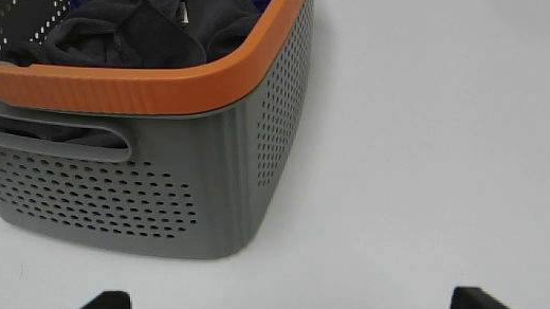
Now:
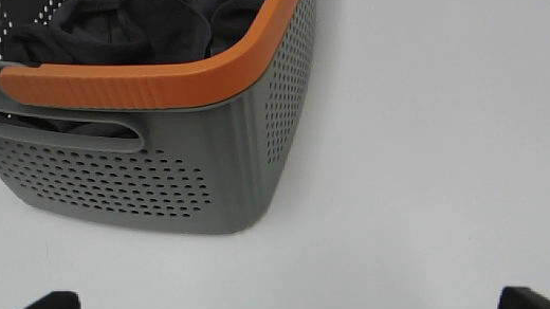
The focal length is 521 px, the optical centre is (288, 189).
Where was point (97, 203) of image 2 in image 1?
[79, 220]
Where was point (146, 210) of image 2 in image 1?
[129, 229]
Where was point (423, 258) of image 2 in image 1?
[414, 290]
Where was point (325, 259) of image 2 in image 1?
[312, 288]
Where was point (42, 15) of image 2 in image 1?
[38, 35]
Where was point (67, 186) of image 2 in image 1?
[48, 201]
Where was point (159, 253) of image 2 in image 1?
[139, 276]
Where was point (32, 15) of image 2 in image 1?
[28, 34]
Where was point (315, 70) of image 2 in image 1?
[308, 102]
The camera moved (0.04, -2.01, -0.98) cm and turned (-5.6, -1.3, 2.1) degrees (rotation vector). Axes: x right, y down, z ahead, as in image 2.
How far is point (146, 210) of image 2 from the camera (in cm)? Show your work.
Same point in image 1: (129, 229)
Lens distortion: small
Corrected for the turn = (129, 229) rotated by (5.6, 1.3, -2.1) degrees = (143, 183)
Disparity in y = 183 - 210 = -27 px
Pixels from centre = 183 - 189 = -6 px
Depth = (focal length * move down - pixels from centre * move ahead) / disparity = (521 * (-2.01) - (-6) * (-0.98)) / (-27) = (-1047.21 - 5.88) / (-27) = -1053.09 / (-27) = 39.0 cm
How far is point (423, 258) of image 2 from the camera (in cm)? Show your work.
Same point in image 1: (414, 290)
Lens distortion: small
Corrected for the turn = (414, 290) rotated by (5.6, 1.3, -2.1) degrees = (427, 234)
Disparity in y = 234 - 258 = -24 px
Pixels from centre = 234 - 189 = 45 px
Depth = (focal length * move down - pixels from centre * move ahead) / disparity = (521 * (-2.01) - 45 * (-0.98)) / (-24) = (-1047.21 - (-44.1)) / (-24) = -1003.11 / (-24) = 41.8 cm
